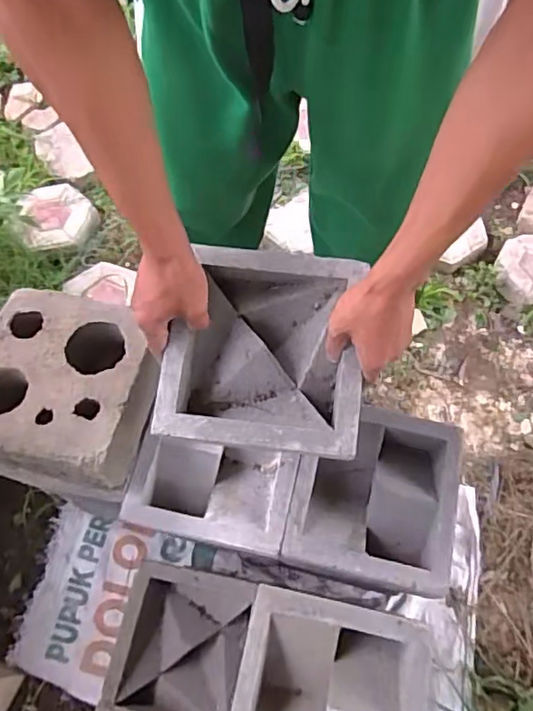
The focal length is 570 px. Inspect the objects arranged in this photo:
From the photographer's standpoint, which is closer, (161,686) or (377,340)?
(377,340)

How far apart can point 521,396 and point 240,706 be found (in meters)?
0.87

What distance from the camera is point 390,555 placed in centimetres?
70.1

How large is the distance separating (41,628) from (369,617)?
0.69 meters

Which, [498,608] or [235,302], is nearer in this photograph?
[235,302]

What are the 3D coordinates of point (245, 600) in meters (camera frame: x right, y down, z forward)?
(-0.028, 0.344, 0.854)

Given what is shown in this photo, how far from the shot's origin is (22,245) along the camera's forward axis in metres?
1.33

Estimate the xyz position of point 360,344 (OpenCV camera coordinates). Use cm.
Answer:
(9.0, -1.2, 54.6)

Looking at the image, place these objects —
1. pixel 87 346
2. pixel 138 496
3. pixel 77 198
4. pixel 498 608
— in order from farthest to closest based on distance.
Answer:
1. pixel 77 198
2. pixel 498 608
3. pixel 87 346
4. pixel 138 496

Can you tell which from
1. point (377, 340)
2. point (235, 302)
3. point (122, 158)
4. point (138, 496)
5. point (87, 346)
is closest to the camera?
point (122, 158)

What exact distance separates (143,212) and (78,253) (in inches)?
38.48

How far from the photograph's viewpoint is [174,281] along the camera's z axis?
528 mm

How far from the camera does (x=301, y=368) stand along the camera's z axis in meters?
0.61

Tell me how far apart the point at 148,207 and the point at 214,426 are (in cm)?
22.0

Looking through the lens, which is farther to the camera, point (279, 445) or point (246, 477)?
point (246, 477)

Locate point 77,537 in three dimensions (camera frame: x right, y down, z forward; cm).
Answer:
(-35.7, 34.0, 114.7)

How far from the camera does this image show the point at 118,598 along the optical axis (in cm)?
111.3

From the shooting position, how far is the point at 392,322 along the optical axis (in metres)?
0.52

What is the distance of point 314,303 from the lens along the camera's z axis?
2.011 ft

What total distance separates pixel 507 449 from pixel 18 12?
1.16 meters

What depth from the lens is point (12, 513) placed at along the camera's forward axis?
1.17 meters

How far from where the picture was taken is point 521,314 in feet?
4.19

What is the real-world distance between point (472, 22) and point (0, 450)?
0.64 metres
